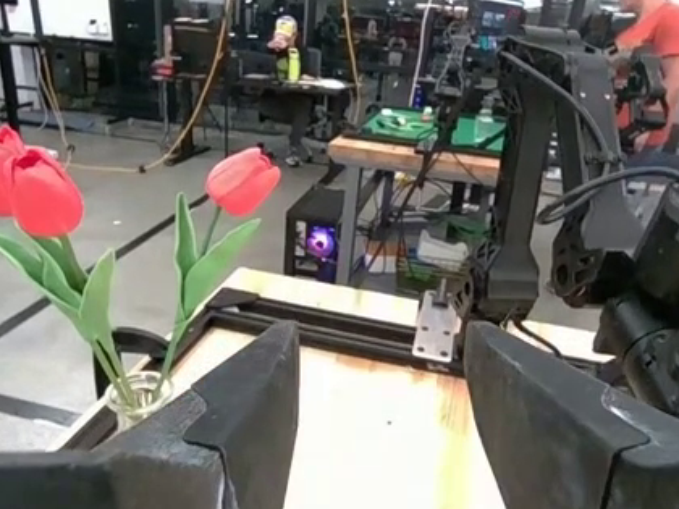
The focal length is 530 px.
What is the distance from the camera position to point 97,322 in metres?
0.33

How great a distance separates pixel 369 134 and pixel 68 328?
4.893 feet

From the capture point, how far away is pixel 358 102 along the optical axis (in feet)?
13.65

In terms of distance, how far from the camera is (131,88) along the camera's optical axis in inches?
196.45

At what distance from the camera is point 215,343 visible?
694 mm

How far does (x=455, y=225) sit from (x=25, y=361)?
72.17 inches

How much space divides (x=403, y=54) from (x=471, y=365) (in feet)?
15.40

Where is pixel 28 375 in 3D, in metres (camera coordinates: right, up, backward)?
(-1.142, -0.444, -1.892)

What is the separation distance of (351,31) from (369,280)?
119.95 inches

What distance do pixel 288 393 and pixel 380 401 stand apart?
1.800 feet

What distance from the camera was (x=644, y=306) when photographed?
1.218ft

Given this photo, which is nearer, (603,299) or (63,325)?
(603,299)

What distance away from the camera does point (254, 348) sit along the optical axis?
91 millimetres

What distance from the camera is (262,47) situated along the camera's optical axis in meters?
4.15

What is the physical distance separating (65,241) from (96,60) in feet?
17.72

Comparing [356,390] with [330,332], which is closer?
[356,390]

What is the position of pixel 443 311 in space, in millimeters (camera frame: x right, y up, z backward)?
(154, -84, -778)

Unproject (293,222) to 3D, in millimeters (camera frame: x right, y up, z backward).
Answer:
(-202, 140, -2276)

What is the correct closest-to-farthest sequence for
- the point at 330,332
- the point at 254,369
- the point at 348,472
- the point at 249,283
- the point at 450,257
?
the point at 254,369, the point at 348,472, the point at 330,332, the point at 249,283, the point at 450,257

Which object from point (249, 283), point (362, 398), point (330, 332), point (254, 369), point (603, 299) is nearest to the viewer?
point (254, 369)

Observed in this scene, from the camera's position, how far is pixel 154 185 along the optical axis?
4043mm

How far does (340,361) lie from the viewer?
68.1 centimetres

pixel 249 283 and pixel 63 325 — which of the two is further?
pixel 63 325
